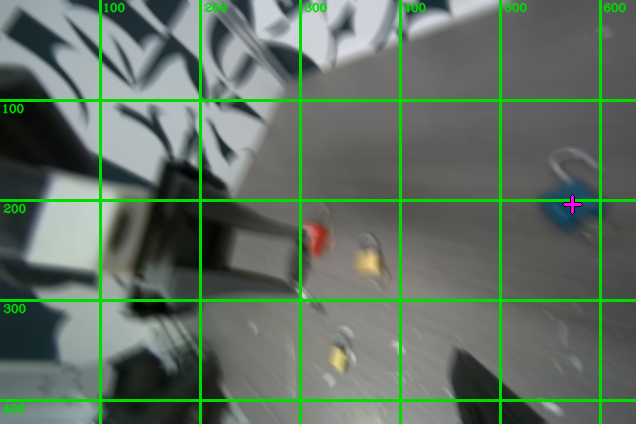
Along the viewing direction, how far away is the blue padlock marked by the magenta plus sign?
23.7 centimeters

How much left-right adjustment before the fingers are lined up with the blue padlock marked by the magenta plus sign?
right 22.7 centimeters

